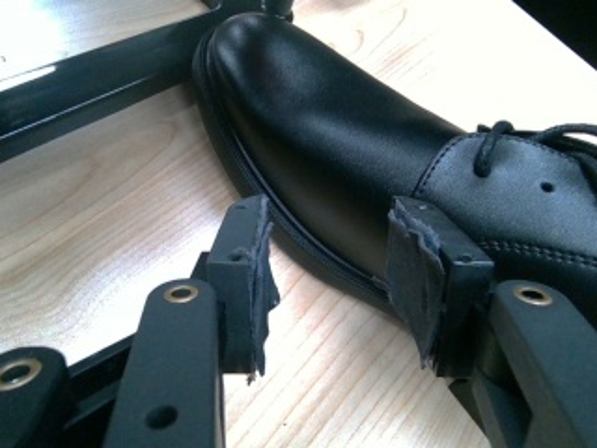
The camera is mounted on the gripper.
What's the distance from my viewpoint to pixel column 534, row 213? No need to be exact. Use a full sentence.
From the viewpoint of this photo, pixel column 534, row 213 is 10 cm away.
What's the distance from my viewpoint to the shoe seen at column 333, row 120? No need to be exact. Use a full sentence.
From the viewpoint of this photo, the shoe seen at column 333, row 120 is 16 cm away.
What's the distance from my viewpoint to pixel column 45, row 202? No need to be exact. Use a full sentence.
From the viewpoint of this photo, pixel column 45, row 202 is 16 cm away.
What's the distance from my viewpoint to pixel column 256, row 426? No need to be exact. Use a full sentence.
From the viewpoint of this photo, pixel column 256, row 426 is 15 cm away.
What's the distance from my viewpoint to pixel column 583, row 234? No need to be exact. Use a full sentence.
From the viewpoint of this photo, pixel column 583, row 234 is 10 cm away.
What's the distance from my viewpoint to pixel column 27, row 161? No need to be exact. Use a full sentence.
From the viewpoint of this photo, pixel column 27, row 161 is 17 cm away.
depth of pixel column 157, row 127
No need to be exact. Use a full sentence.
The camera sees pixel column 157, row 127 at a depth of 20 cm.
How far into the scene is pixel column 152, row 312, counting from the camera? No need to be exact. Use a full sentence.
Pixel column 152, row 312 lies at roughly 7 cm from the camera.
